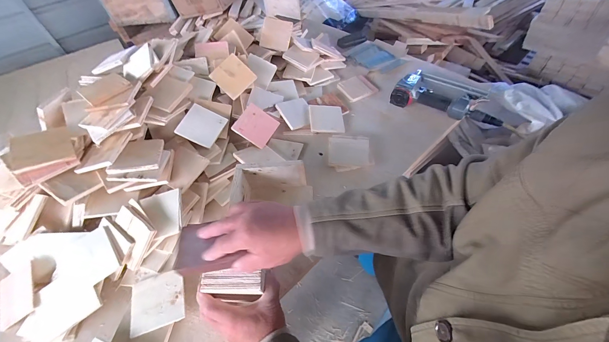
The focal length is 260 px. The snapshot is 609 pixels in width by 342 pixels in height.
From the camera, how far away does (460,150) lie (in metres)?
1.22

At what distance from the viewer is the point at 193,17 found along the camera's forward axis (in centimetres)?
148.1

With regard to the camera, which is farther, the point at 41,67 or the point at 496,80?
the point at 41,67

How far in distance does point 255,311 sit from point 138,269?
28.1cm

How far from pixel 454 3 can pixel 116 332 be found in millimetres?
2296

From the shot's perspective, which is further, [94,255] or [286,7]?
[286,7]

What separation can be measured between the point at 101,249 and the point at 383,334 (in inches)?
22.41

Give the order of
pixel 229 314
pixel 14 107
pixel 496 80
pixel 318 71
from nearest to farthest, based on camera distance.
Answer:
pixel 229 314 < pixel 318 71 < pixel 496 80 < pixel 14 107

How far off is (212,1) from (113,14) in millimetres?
700

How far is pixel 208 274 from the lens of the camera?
40.2cm

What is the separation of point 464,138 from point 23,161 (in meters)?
1.49

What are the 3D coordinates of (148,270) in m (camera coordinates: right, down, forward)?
(-0.309, 0.197, 0.507)

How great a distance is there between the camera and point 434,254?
1.197ft

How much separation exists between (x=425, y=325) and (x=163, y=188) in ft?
1.80

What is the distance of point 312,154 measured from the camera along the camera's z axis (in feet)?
2.21

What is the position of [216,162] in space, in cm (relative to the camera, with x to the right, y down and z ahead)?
(-21.5, -2.1, 62.3)

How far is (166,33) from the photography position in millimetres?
1660

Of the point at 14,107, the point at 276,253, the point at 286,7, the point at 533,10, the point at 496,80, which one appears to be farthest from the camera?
the point at 533,10

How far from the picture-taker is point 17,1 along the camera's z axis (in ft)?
5.84

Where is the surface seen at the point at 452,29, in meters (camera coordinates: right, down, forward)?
(0.575, -0.553, 0.998)

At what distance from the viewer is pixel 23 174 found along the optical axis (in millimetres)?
485

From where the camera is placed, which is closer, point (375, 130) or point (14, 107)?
point (375, 130)

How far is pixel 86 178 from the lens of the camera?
535 mm
